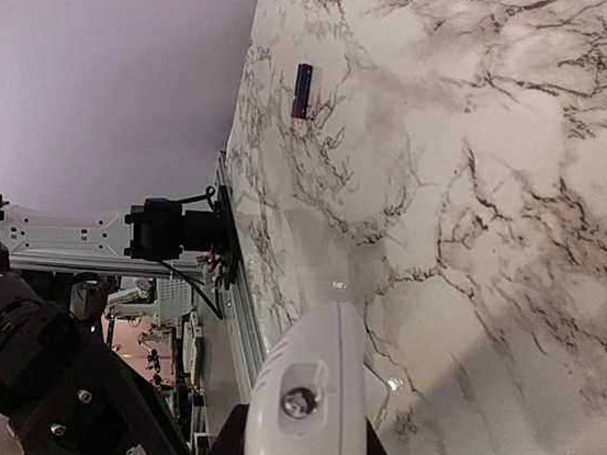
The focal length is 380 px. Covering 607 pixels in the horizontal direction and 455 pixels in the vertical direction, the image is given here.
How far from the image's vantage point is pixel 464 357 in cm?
11.8

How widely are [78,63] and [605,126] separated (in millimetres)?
721

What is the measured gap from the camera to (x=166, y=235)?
20.01 inches

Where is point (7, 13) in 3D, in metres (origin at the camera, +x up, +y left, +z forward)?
(0.379, 0.516, 0.445)

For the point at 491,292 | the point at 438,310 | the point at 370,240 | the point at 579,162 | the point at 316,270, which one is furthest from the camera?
the point at 316,270

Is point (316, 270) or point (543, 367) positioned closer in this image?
point (543, 367)

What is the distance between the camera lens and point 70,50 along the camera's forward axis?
52.8cm

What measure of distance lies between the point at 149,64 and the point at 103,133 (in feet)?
0.532

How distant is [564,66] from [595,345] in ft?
0.249

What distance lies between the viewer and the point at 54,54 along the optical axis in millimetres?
520

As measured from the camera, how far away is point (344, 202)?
214mm

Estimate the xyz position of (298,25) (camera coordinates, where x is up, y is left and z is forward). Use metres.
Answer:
(0.184, 0.003, 0.313)

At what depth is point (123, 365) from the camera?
157mm

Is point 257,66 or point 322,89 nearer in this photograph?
point 322,89

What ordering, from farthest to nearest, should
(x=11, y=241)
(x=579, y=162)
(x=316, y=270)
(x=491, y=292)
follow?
(x=11, y=241) > (x=316, y=270) > (x=491, y=292) > (x=579, y=162)

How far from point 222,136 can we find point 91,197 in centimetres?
30.9

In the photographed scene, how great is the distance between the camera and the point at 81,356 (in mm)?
144

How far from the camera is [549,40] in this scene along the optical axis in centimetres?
8.7

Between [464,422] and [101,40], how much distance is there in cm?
70.7

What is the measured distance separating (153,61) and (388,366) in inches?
24.94

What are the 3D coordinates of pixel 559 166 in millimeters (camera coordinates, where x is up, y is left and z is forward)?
(17, -71, 88)

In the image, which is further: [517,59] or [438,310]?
[438,310]

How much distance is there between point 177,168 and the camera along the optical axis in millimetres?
724
